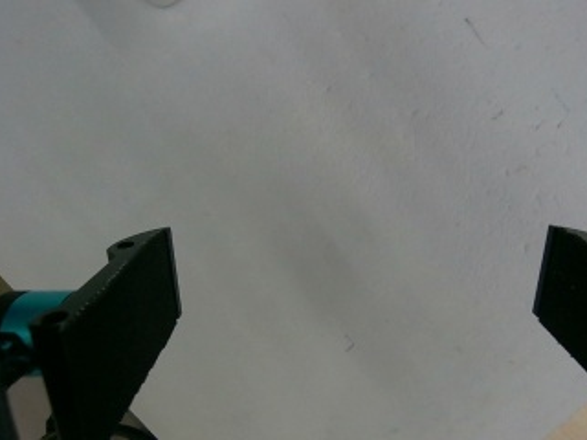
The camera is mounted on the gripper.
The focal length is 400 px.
The distance of the surface at 310,374 from the bare sheet near 338,184 is about 9.1 cm.
The distance between the lens and the bare sheet near 338,184 is 18.1 cm.
Seen from the camera, the surface at 310,374 lies at a depth of 18.8 cm.
Looking through the camera, the surface at 162,74 is about 17.8 cm away.
The surface at 274,349 sits 18.7 cm from the camera.
The surface at 503,143 is at a depth of 17.9 cm.
